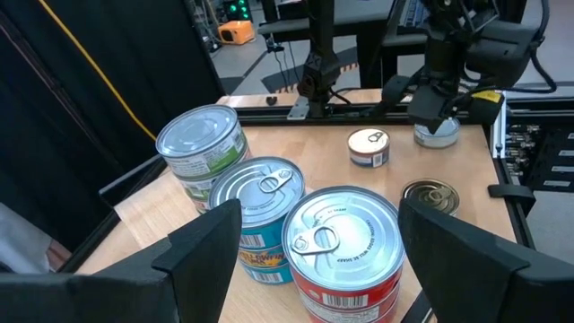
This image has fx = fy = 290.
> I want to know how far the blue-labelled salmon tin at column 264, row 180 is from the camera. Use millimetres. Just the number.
265
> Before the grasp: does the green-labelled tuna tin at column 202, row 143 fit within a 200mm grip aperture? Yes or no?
Yes
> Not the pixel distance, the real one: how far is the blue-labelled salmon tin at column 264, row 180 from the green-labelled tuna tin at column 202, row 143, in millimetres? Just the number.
68
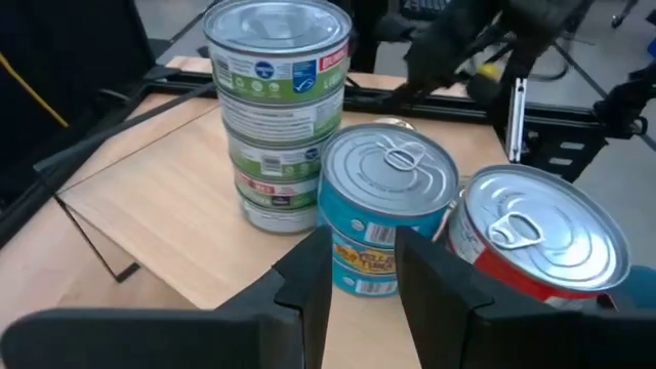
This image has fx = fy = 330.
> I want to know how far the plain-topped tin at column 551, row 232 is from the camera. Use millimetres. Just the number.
179
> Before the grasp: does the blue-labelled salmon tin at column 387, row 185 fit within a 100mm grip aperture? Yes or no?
Yes
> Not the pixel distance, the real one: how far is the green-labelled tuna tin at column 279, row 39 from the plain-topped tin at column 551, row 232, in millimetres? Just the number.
183
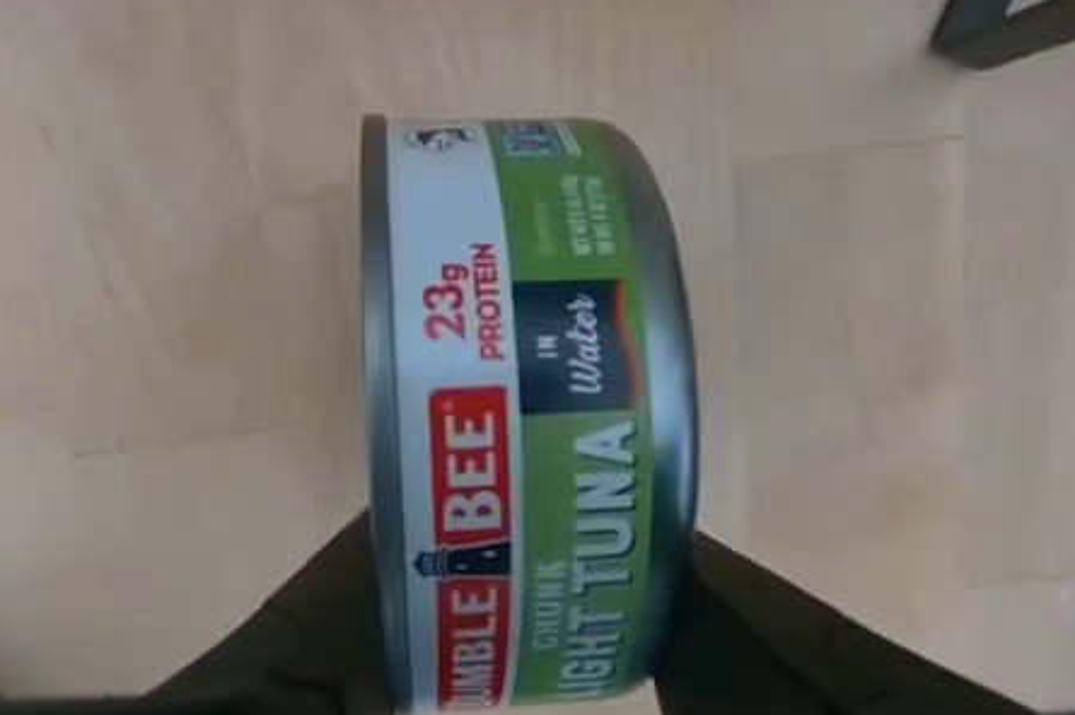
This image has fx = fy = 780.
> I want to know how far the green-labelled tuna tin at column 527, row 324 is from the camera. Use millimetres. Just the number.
74
